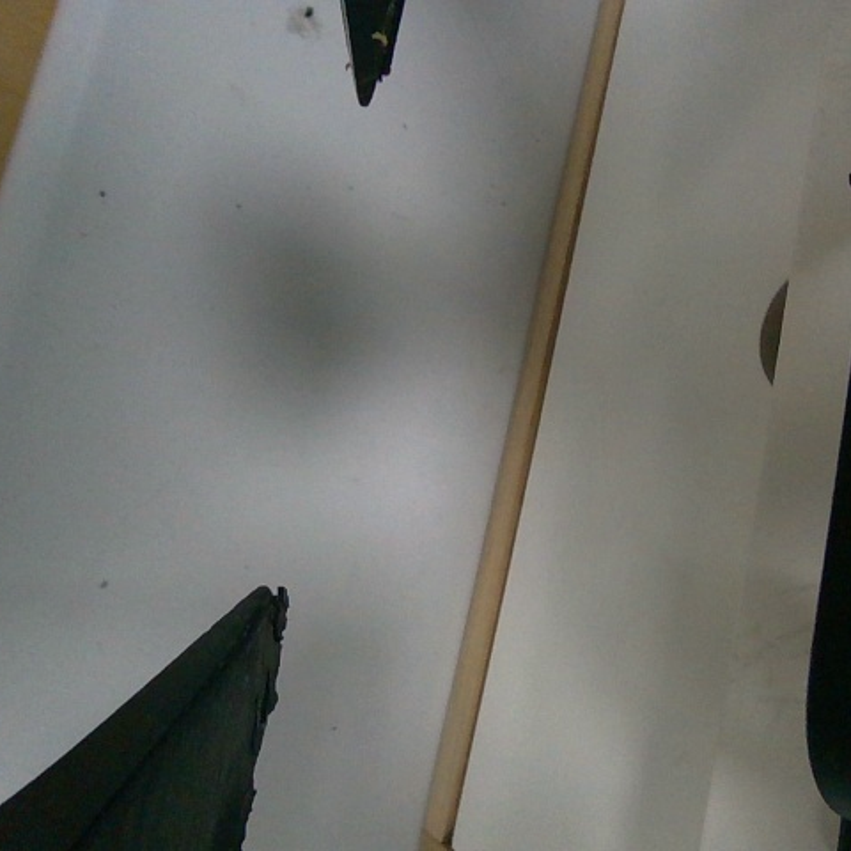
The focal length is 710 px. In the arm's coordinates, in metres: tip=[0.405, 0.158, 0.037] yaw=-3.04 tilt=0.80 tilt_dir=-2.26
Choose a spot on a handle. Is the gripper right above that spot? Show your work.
Handle: pixel (522, 426)
Where the gripper would land: (239, 506)
Gap right in the picture ~ 0.101 m
Gap up in the picture ~ 0.027 m
Picture right, in the arm's axes = (cos(yaw), sin(yaw)) = (cos(-3.04), sin(-3.04)) = (-0.995, -0.101)
Picture up, in the arm's axes = (-sin(yaw), cos(yaw)) = (0.101, -0.995)
Move = gap right * picture right + gap up * picture up = 0.101 * (-0.995, -0.101) + 0.027 * (0.101, -0.995) = (-0.098, -0.037) m
New position = tip + move = (0.405, 0.158) + (-0.098, -0.037) = (0.307, 0.121) m
Distance to move = sqrt((-0.098)**2 + (-0.037)**2) = 0.105 m
Lined up (within 0.02 m)? 0.105 >= 0.02, so no
